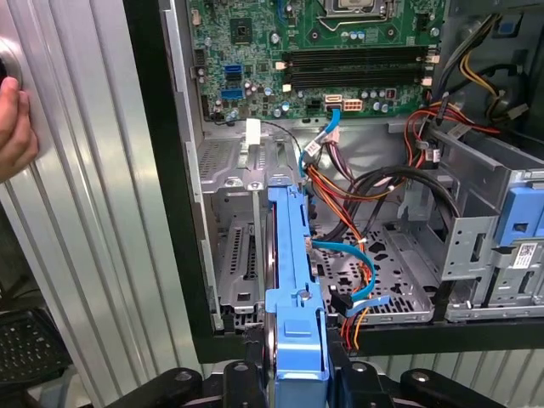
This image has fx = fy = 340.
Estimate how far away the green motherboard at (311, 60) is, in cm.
33.2
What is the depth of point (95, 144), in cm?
39.3
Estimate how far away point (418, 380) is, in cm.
10.3
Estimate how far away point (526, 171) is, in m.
0.24
